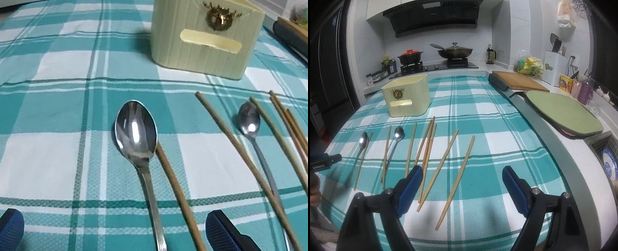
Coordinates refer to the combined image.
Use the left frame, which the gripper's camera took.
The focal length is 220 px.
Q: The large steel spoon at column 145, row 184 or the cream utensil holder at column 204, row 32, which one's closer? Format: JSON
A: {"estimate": "large steel spoon"}
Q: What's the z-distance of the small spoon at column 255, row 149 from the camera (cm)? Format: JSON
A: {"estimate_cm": 23.4}
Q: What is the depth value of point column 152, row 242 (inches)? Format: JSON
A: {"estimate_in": 5.6}
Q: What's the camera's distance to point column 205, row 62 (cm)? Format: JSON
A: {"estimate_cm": 31.6}
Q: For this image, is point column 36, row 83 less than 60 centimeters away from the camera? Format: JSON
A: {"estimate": true}
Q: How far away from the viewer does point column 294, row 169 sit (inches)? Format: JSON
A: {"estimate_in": 8.8}
